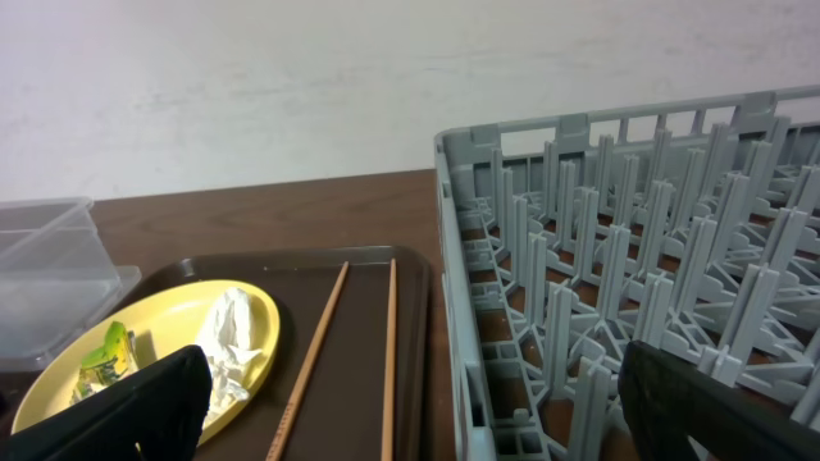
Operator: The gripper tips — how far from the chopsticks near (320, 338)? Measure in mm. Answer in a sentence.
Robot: Measured from the fingertips, the chopsticks near (320, 338) are 254 mm away.
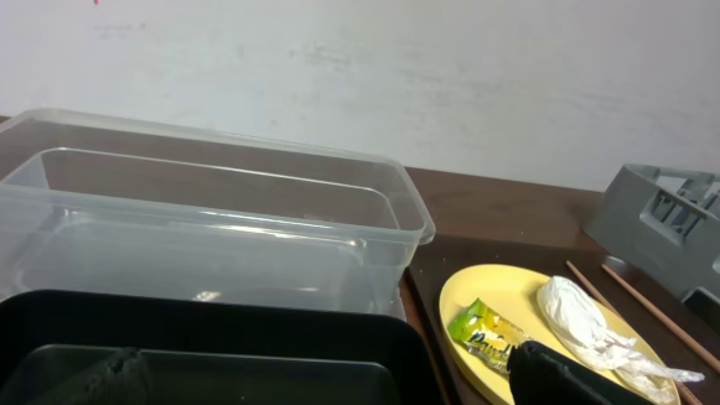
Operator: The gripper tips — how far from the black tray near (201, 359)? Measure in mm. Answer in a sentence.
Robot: Measured from the fingertips, the black tray near (201, 359) is 202 mm away.
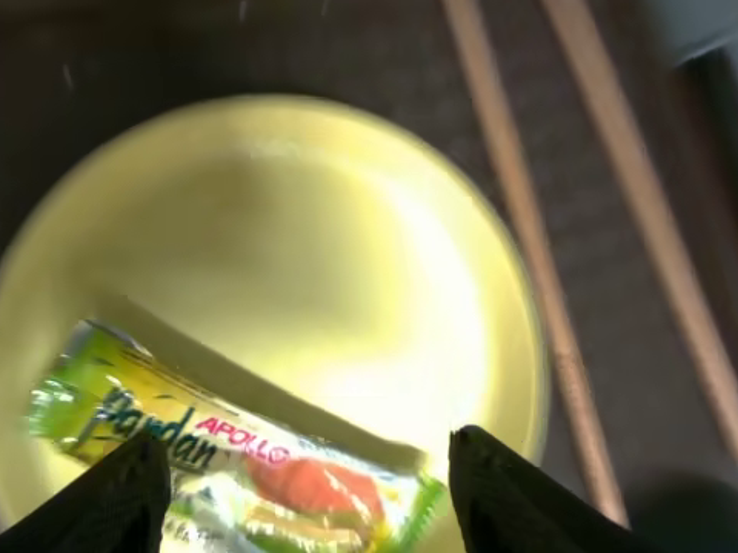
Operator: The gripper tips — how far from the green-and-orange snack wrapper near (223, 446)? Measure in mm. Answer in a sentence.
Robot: Measured from the fingertips, the green-and-orange snack wrapper near (223, 446) is 74 mm away.
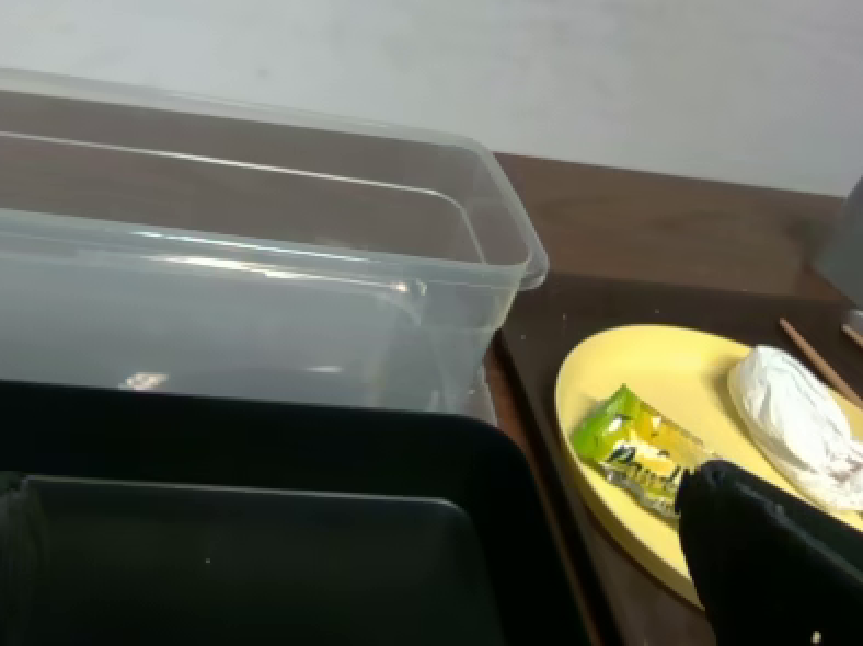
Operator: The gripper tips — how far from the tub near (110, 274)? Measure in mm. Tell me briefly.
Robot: Measured from the fingertips, the tub is 198 mm away.
